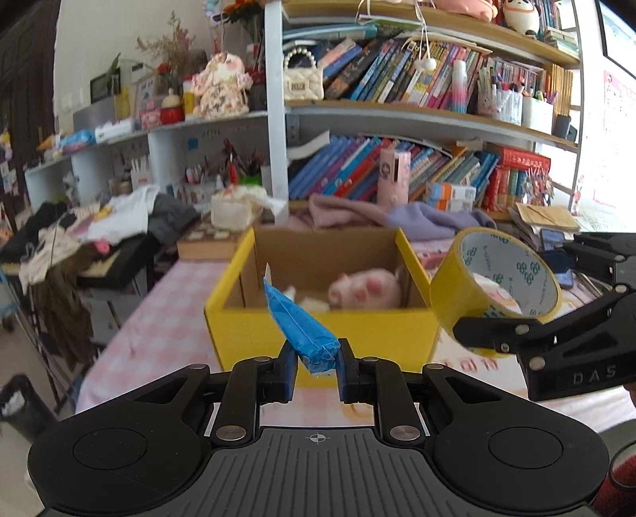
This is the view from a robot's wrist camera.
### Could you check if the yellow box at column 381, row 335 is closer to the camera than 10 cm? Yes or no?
No

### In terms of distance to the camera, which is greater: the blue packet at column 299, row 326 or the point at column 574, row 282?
The point at column 574, row 282

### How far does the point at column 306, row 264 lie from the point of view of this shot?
48.2 cm

